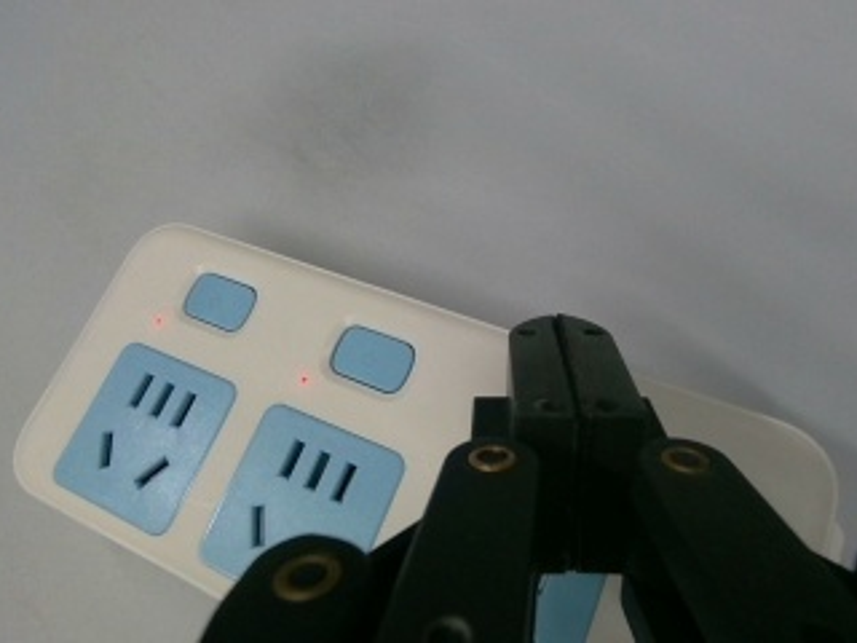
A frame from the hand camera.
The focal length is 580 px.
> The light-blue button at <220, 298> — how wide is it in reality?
Close to 1.1cm.
